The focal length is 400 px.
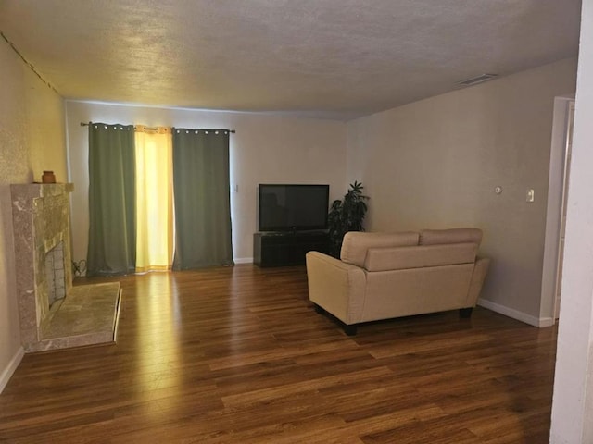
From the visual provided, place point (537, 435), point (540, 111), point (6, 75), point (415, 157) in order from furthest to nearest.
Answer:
1. point (415, 157)
2. point (540, 111)
3. point (6, 75)
4. point (537, 435)

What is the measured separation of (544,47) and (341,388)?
302 centimetres

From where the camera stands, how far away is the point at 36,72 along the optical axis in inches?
154

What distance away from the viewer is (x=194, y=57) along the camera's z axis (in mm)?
3395

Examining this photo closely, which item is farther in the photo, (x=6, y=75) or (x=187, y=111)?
(x=187, y=111)

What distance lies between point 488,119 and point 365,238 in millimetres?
2021

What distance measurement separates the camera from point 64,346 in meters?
3.20

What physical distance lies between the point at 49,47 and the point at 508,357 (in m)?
4.39

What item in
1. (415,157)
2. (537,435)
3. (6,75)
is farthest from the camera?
(415,157)

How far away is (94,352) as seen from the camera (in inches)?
123

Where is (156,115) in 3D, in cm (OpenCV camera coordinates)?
(-209, -159, 589)

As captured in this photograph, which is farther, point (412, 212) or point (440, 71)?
point (412, 212)

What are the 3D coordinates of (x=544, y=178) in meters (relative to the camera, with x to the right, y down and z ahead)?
(2.29, -0.40, 3.65)

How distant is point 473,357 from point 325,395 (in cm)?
132

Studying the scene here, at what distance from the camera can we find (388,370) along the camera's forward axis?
9.39 ft

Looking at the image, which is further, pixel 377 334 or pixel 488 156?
pixel 488 156

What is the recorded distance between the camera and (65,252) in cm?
423

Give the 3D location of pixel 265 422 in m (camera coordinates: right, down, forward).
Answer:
(-0.18, 1.13, 2.23)

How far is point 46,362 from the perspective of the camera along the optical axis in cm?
297

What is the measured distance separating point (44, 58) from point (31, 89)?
1.29 feet

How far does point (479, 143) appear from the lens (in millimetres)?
4297

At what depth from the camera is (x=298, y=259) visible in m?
6.44

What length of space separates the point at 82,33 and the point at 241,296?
3032 millimetres
